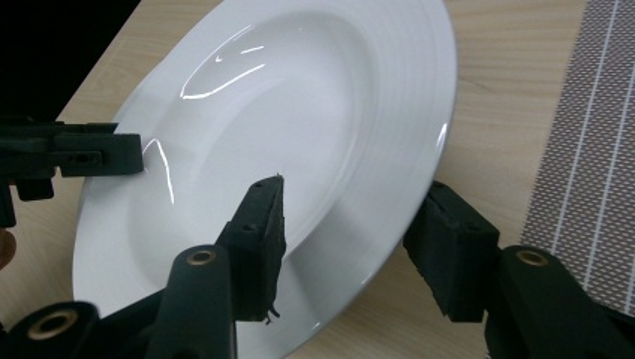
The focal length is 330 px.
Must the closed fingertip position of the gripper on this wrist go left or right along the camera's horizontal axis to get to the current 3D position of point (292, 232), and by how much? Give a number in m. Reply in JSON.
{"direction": "left", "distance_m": 0.019}

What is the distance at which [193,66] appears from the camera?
0.682 ft

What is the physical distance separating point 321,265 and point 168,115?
0.538 ft

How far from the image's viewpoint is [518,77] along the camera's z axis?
0.178m

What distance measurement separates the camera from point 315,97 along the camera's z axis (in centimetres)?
16.9

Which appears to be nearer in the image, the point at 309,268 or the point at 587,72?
the point at 309,268

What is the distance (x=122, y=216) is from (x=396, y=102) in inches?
6.37

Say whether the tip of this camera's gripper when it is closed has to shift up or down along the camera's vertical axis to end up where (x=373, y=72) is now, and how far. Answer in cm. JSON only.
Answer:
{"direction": "up", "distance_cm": 4.4}

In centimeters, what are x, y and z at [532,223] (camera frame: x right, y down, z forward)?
(9.8, 2.0, 14.6)

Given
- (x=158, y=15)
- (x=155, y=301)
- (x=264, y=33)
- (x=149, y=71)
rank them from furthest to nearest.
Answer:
(x=158, y=15) > (x=149, y=71) > (x=264, y=33) > (x=155, y=301)

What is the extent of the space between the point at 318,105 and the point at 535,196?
0.112 m

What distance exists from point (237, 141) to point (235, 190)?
0.103 ft

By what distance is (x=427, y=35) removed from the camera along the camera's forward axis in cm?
9.6

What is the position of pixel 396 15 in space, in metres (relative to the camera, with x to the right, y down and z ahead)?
(0.028, -0.057, 0.113)

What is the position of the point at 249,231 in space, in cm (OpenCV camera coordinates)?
(-1.5, 1.2, 7.2)

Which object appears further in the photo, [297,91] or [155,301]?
[297,91]

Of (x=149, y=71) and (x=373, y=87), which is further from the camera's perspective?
(x=149, y=71)

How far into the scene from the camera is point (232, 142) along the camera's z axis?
19.0cm

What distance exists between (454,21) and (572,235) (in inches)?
5.83

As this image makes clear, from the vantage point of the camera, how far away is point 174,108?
0.206 m

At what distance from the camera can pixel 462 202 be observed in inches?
3.15

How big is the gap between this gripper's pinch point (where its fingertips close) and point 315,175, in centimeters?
3.8

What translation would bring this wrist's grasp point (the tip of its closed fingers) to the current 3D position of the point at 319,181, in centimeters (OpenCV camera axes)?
(-0.8, -0.5, 3.1)

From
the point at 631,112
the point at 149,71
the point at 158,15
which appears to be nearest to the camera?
the point at 631,112

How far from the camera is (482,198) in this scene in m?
0.160

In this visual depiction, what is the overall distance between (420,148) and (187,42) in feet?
0.625

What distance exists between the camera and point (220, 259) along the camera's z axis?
0.067 metres
